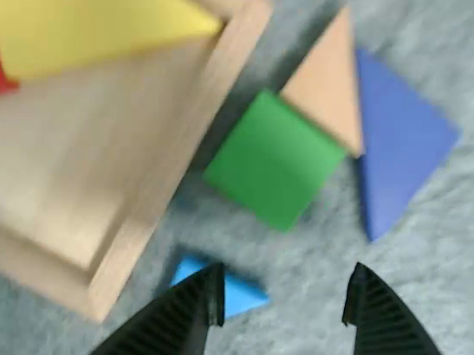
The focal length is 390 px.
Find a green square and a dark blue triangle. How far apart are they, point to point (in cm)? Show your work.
Green square: at (272, 159), depth: about 13.3 cm
Dark blue triangle: at (398, 141), depth: about 13.2 cm
Difference in the image plane: about 4.3 cm
Depth difference = 13.3 - 13.2 = 0.1 cm
Total distance = sqrt(difference in the image plane^2 + depth difference^2) = sqrt(4.3^2 + 0.1^2) = 4.3 cm
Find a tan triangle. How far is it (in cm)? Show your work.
Location: (328, 80)
Edge pixels: (283, 87), (357, 81)
Span in the image = sqrt((357 - 283)^2 + (87 - 81)^2) = 74 px
True span: about 2.4 cm
Distance = focal length * true span / span in the image = 390 * 2.4 / 74 = 12.6 cm
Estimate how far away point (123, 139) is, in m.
0.137
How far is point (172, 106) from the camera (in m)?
0.136
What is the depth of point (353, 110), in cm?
13.1
